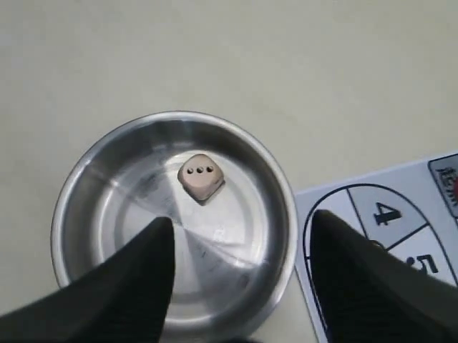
Prompt: In the frame, is the board seen at (401, 214) to the right or to the left of the die?
Response: right

Prompt: Is the die under 2 centimetres across?
Response: no

